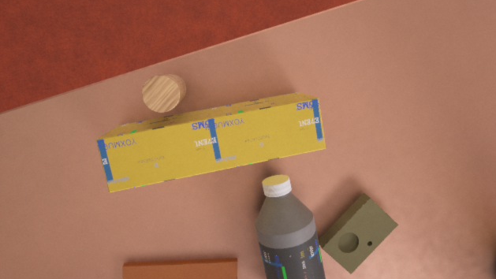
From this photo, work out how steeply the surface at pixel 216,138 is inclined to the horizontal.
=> 0 deg
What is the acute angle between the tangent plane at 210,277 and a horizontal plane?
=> 0 deg
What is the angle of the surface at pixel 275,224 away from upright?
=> 48 deg
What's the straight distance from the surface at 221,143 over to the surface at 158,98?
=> 3 in
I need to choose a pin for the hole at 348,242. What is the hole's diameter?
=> 1 in
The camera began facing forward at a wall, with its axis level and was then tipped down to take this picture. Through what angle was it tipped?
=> 77 deg
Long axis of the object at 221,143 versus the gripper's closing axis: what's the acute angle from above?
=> 11 deg
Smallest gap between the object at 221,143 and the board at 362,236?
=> 4 in
